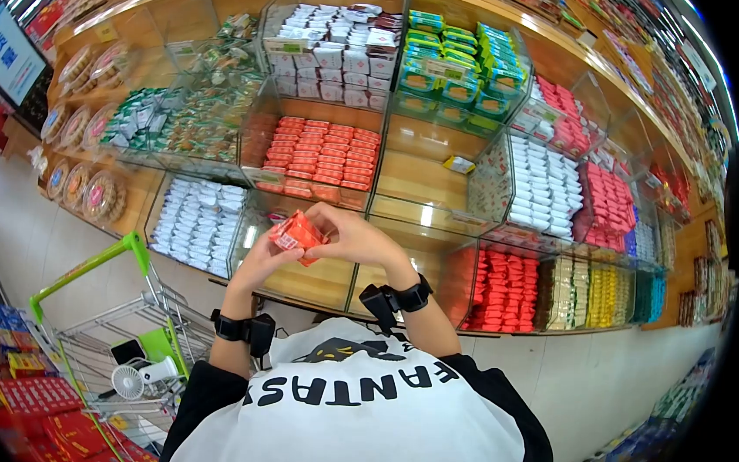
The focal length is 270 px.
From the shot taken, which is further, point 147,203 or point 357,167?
point 147,203

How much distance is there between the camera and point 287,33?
0.455 m

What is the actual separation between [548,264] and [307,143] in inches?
31.22

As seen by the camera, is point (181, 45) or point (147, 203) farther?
point (147, 203)

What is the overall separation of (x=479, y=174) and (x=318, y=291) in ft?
1.871

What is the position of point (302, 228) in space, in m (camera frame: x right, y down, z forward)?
(-0.091, -0.003, 0.354)

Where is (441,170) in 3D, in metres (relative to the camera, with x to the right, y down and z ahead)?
(0.221, -0.179, 0.780)

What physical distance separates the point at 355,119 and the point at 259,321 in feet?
1.871

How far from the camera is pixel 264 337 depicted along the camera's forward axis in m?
0.349

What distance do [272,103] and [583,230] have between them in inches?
34.98

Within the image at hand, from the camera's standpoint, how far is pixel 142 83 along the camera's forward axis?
577 mm

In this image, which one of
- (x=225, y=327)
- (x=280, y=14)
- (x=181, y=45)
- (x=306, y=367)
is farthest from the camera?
(x=280, y=14)

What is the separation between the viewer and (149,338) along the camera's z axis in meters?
0.512

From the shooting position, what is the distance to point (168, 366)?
0.485 meters

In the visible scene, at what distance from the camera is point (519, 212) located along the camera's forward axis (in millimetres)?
526

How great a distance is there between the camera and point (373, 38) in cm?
44.5

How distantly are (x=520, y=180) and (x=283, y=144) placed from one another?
0.599m

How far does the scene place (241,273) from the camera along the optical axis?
1.109 ft

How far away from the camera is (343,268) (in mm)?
785

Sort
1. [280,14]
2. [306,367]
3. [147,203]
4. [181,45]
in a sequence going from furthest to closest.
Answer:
[147,203] → [280,14] → [181,45] → [306,367]

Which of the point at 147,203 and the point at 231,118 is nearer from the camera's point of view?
the point at 231,118

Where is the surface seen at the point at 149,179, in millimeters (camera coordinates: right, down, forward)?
(-860, -188, 775)

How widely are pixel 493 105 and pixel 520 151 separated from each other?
0.131 metres
